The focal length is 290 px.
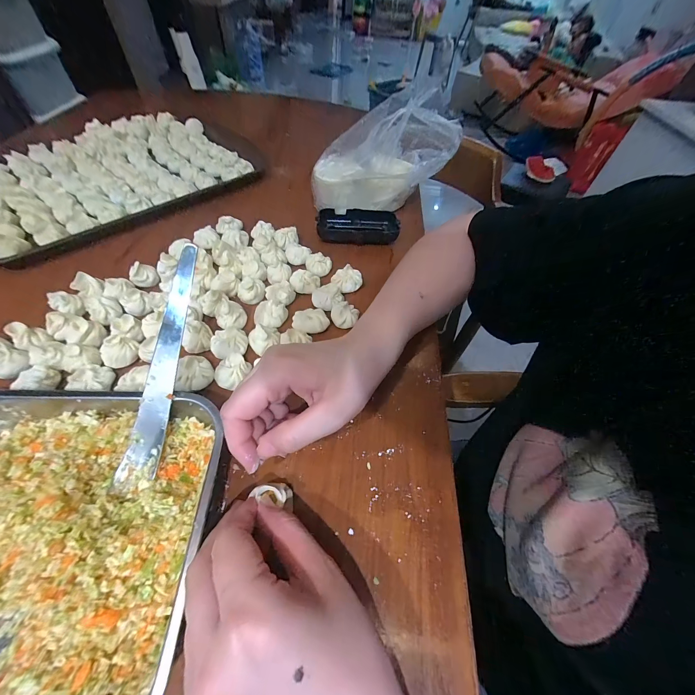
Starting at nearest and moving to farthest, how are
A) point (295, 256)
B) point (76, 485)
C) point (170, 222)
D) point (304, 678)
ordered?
point (304, 678), point (76, 485), point (295, 256), point (170, 222)

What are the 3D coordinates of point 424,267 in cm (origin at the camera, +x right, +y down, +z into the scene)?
(7.5, -7.7, 28.3)

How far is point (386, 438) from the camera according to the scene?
0.253 m

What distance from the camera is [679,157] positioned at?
46.03 inches

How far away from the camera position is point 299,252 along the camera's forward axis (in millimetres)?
363

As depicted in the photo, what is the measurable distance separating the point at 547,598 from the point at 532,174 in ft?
6.379

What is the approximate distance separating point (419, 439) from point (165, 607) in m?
0.201

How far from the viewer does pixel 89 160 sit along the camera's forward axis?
45.6 cm

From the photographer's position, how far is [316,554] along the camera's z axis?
166 mm

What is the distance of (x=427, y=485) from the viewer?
9.18 inches

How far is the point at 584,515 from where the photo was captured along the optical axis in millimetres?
227

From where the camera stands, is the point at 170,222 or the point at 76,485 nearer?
the point at 76,485

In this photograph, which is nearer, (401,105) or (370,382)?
(370,382)

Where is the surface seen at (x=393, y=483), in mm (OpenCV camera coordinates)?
(37, 108, 232)

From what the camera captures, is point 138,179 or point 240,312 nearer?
point 240,312

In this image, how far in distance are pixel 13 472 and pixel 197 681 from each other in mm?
193

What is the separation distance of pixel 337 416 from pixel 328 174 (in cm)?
33.5

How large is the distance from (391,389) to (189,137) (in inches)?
23.16

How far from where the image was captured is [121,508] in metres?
0.199

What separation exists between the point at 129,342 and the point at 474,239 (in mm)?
366

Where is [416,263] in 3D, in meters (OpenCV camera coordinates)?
(0.068, -0.084, 0.291)

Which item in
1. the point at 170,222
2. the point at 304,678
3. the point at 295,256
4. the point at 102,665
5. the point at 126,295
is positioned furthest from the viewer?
the point at 170,222

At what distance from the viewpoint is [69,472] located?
0.200 metres
